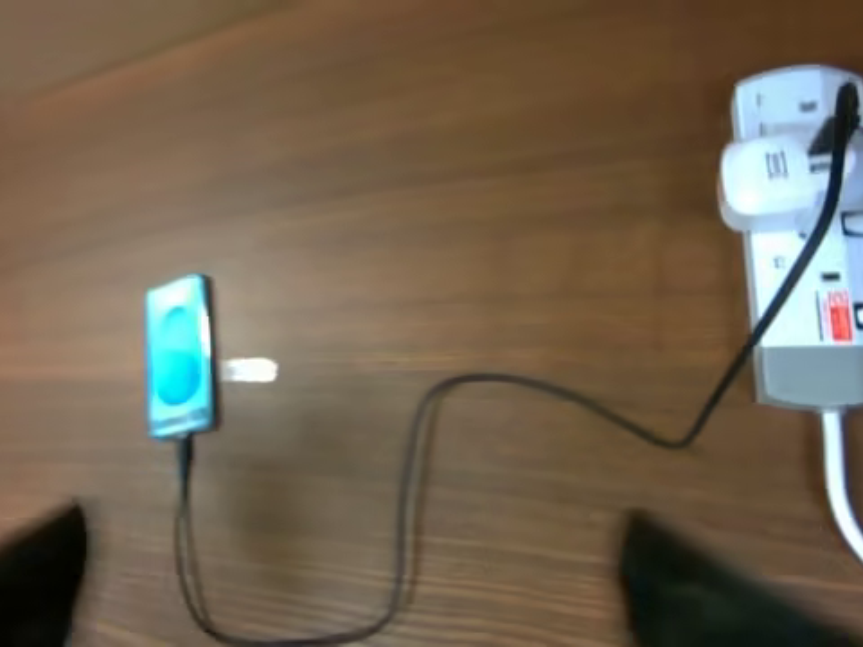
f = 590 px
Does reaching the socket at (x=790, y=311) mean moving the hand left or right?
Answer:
Right
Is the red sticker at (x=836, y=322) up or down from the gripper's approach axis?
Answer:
Down
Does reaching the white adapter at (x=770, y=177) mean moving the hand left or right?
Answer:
Right
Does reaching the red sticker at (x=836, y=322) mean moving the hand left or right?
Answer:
Right
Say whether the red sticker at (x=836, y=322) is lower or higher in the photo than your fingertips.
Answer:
Higher
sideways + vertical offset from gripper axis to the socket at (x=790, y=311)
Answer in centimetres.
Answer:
Right: 24.5 cm, then down: 5.9 cm
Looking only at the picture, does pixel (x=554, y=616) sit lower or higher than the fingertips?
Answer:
Lower
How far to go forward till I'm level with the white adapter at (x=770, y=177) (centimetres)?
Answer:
Approx. 25.1 cm
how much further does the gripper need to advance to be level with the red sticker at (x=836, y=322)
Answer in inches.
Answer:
Approx. 8.5 in
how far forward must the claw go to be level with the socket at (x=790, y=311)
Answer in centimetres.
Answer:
Approx. 23.0 cm
